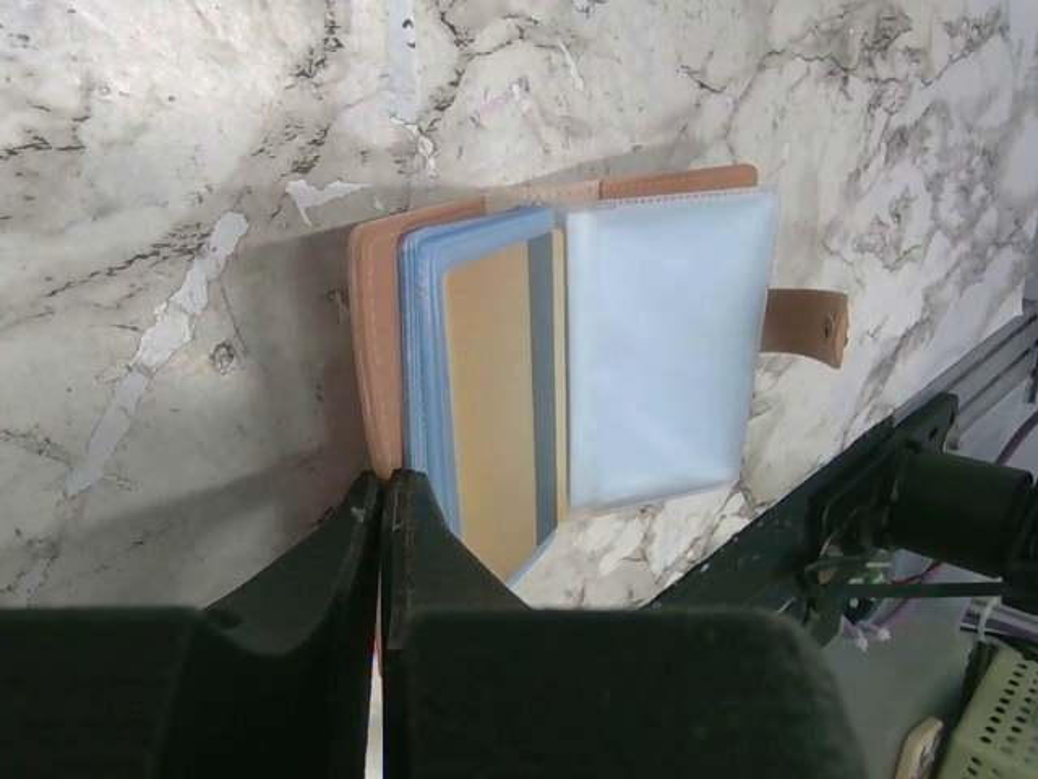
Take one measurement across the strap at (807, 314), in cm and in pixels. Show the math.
Actual span ~ 2.1 cm
Opposite edges: (802, 354), (811, 289)
Span in the image = sqrt((811 - 802)**2 + (354 - 289)**2) = 66 px
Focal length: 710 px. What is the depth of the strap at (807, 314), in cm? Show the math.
Distance = focal length * actual span / span in the image = 710 * 2.1 / 66 = 22.6 cm
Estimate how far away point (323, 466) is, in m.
0.168
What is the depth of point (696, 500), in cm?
28.8
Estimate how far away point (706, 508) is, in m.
0.295
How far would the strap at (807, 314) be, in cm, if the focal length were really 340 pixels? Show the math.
Distance = focal length * actual span / span in the image = 340 * 2.1 / 66 = 10.8 cm
